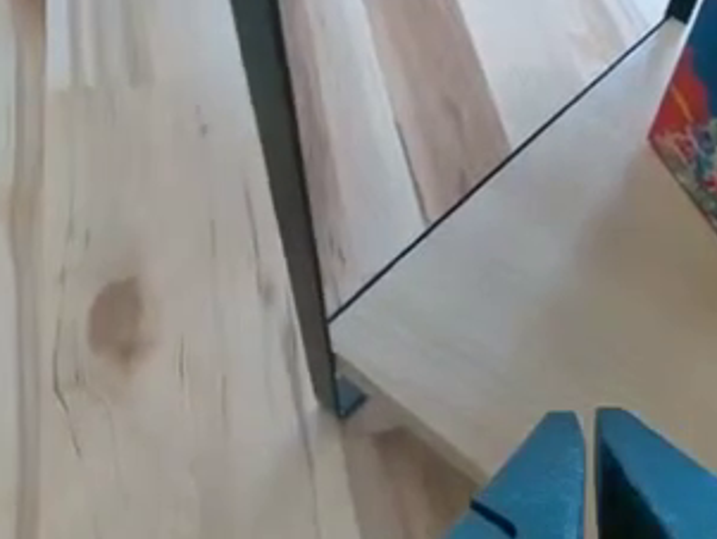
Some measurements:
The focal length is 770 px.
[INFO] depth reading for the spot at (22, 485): 251 mm
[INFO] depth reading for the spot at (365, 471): 247 mm
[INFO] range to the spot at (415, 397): 211 mm
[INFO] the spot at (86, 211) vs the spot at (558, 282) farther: The spot at (86, 211)
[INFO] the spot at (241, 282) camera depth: 289 mm
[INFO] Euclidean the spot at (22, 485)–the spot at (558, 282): 171 mm
